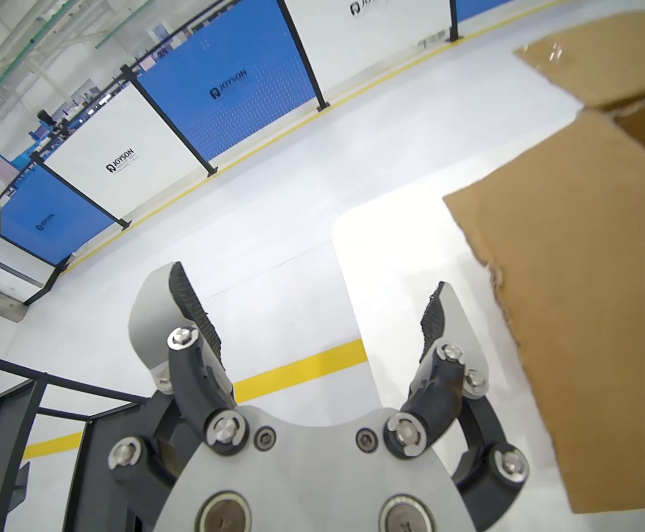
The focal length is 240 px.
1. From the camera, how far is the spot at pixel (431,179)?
0.41 metres
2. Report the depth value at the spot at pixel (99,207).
2.81 metres
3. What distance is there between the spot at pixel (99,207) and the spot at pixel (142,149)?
1.00 metres
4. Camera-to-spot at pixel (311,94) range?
2.42 metres
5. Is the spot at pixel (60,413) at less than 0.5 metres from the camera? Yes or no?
no
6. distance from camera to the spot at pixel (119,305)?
2.03 metres
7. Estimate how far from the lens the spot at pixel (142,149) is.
2.47 metres
